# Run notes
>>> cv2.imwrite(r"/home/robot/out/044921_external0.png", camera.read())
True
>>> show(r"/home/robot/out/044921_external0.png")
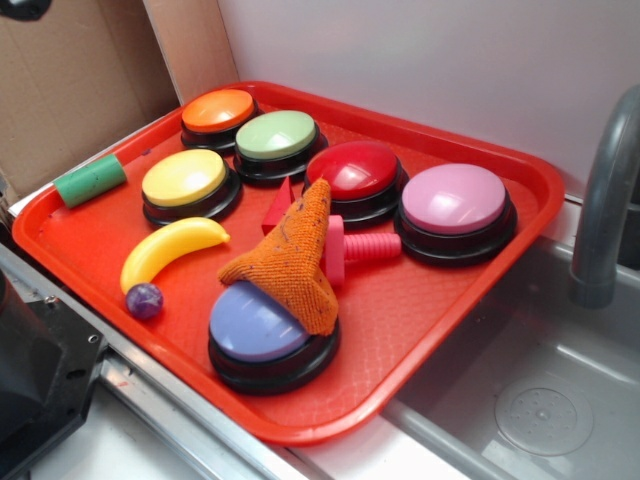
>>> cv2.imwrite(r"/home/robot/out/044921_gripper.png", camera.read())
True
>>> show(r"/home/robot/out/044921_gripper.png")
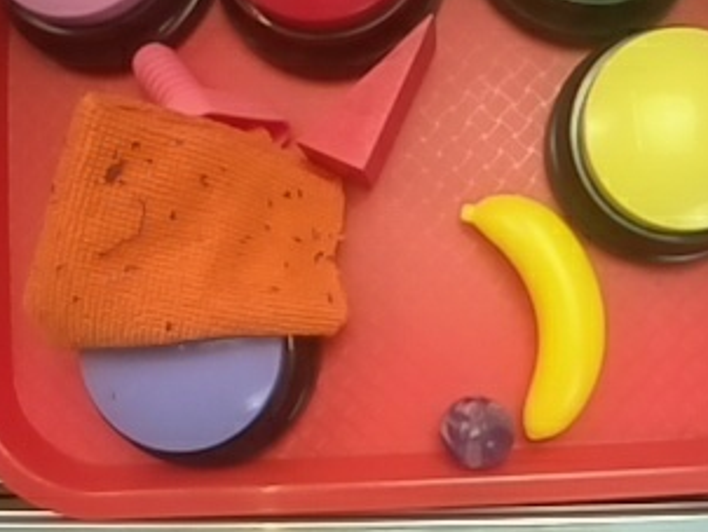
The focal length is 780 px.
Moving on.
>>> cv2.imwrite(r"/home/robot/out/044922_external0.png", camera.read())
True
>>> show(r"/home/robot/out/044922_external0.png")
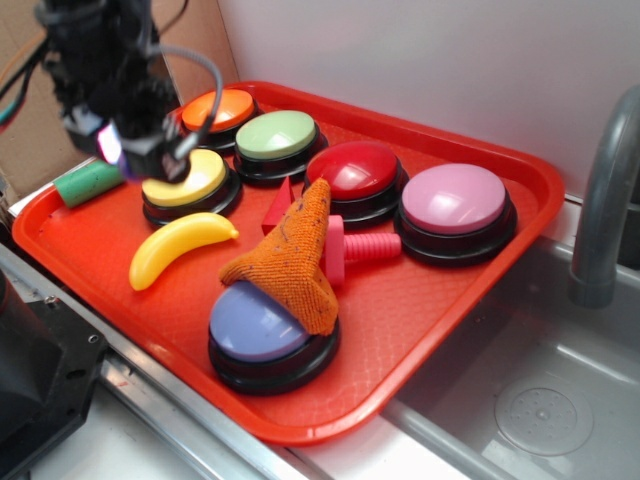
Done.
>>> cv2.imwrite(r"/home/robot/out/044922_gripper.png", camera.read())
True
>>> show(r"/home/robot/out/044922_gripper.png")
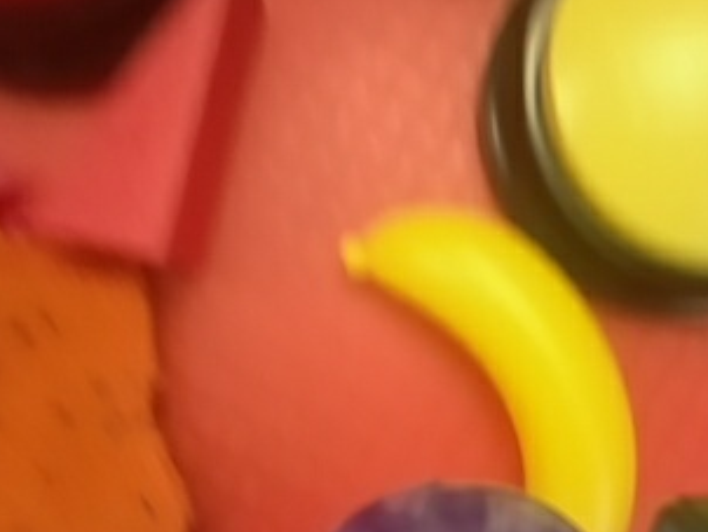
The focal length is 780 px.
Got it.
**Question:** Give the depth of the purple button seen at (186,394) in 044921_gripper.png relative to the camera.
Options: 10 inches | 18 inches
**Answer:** 10 inches

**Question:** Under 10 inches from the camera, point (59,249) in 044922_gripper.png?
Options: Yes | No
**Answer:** Yes

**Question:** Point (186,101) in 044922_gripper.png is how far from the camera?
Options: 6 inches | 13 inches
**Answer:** 6 inches

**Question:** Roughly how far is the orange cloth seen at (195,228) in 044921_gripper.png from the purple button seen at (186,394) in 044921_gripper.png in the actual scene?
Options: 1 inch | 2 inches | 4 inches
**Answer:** 2 inches

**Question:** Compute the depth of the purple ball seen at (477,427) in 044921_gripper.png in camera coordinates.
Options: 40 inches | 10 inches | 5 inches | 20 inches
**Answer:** 10 inches

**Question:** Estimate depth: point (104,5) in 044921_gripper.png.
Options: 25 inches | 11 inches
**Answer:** 11 inches

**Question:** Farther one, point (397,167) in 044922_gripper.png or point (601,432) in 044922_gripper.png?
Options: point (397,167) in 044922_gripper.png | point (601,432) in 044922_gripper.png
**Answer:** point (397,167) in 044922_gripper.png

